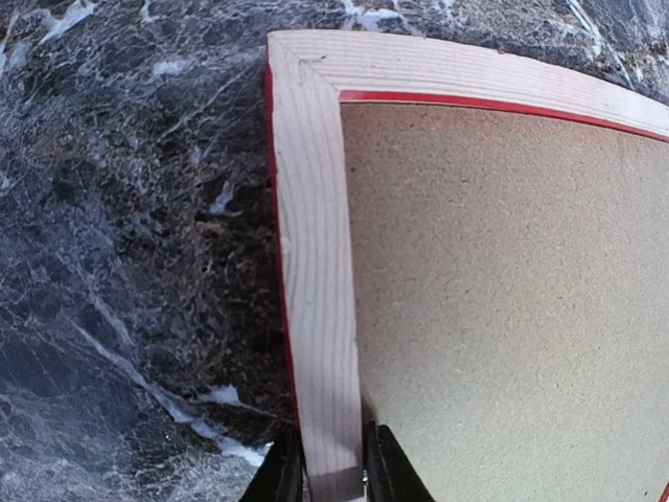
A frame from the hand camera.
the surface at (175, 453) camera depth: 3.7 in
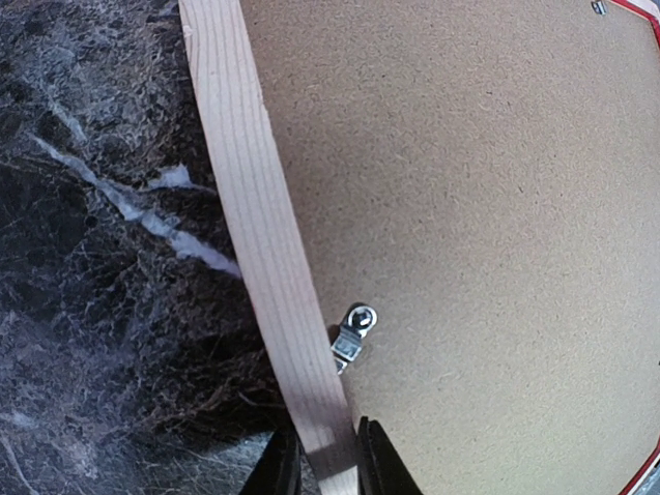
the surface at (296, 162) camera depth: 3.8 in
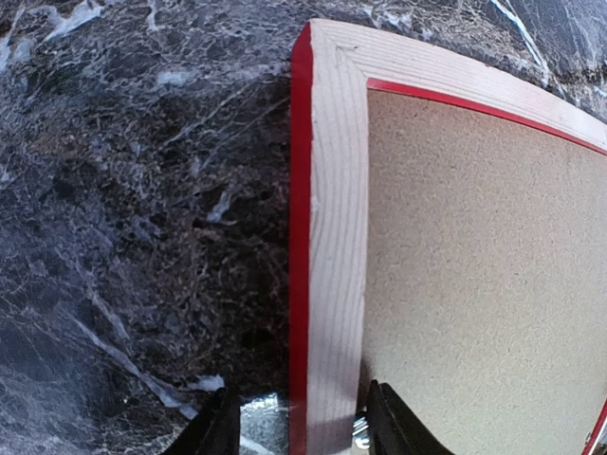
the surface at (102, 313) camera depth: 3.2 in
